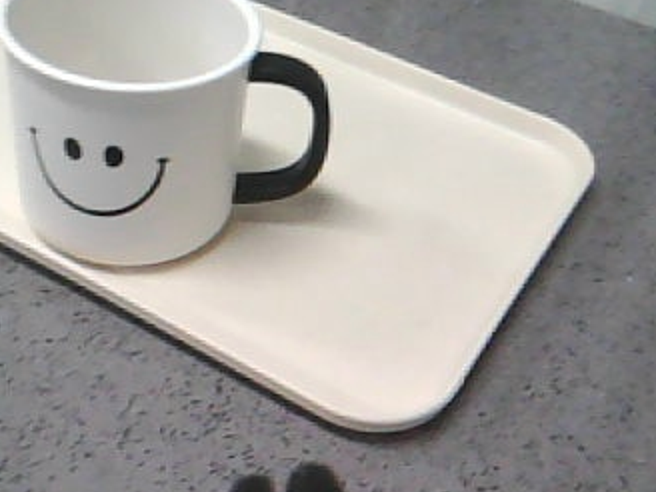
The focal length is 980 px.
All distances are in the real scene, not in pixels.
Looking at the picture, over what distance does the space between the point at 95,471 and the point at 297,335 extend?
0.304ft

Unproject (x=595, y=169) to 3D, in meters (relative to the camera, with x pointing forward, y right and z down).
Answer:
(0.481, 0.127, -0.037)

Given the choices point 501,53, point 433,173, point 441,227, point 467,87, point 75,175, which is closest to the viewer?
point 75,175

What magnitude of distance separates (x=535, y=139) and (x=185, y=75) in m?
0.177

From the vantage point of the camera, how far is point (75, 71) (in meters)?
0.398

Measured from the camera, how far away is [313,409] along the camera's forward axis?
332 mm

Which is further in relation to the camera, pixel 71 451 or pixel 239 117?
pixel 239 117

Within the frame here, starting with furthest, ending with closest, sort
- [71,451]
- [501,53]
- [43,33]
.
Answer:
[501,53] → [43,33] → [71,451]

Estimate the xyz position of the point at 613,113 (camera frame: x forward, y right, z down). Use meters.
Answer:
(0.523, 0.147, -0.069)

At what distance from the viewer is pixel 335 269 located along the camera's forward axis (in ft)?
1.309

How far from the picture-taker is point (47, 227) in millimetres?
372

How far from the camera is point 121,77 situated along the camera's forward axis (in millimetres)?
411

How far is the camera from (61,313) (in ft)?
1.193

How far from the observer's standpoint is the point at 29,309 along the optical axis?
14.26 inches

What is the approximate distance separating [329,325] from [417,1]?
28.2 centimetres

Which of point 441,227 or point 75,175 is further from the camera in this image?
point 441,227

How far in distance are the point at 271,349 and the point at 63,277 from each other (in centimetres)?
8.7

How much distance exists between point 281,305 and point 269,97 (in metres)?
0.145

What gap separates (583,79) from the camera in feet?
1.791

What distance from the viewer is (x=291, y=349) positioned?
362 mm

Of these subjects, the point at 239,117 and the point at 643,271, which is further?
the point at 643,271

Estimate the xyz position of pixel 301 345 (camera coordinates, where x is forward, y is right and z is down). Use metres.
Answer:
(0.365, -0.010, 0.037)

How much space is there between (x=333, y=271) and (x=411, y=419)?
87 millimetres
